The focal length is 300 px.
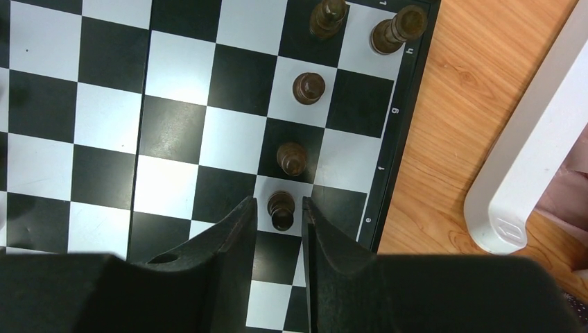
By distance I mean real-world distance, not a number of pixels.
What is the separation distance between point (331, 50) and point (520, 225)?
0.489ft

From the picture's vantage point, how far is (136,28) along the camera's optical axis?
14.5cm

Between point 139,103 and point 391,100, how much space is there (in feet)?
0.43

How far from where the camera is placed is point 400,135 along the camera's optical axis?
164 mm

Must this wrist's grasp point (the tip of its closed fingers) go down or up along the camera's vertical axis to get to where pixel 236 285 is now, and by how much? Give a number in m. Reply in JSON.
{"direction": "down", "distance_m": 0.017}

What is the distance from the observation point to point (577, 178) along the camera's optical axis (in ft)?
0.59

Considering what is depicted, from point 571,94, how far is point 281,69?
0.519 ft

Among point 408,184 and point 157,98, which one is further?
point 408,184

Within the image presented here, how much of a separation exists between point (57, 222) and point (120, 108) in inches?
2.86

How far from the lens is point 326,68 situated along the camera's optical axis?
154 mm

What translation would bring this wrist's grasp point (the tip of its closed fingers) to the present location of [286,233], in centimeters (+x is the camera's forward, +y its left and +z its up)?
(2.1, -0.3, -2.0)

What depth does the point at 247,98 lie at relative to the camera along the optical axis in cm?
15.5

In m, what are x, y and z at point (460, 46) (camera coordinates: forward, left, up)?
(0.173, -0.099, 0.069)

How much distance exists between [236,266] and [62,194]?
127 mm

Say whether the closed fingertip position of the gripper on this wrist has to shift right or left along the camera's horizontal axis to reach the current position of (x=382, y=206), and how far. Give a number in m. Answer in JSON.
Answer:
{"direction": "right", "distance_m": 0.058}

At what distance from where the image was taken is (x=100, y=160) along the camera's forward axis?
0.15 m

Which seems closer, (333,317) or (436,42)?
(333,317)

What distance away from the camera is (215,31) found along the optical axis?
147mm

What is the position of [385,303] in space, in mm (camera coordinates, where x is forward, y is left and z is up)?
(30, -10, -14)

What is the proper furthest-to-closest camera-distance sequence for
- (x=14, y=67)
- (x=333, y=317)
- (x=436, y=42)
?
(x=436, y=42) > (x=14, y=67) > (x=333, y=317)

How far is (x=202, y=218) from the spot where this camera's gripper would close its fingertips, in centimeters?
4.7

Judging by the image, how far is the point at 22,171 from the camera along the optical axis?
154mm

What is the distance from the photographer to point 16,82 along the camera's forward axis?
146 mm

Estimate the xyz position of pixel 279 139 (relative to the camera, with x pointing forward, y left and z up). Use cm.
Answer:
(16.0, 0.6, 1.4)

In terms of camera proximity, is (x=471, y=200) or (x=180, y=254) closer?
(x=180, y=254)

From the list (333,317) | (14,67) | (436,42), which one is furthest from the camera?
(436,42)

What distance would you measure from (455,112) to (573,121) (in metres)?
0.06
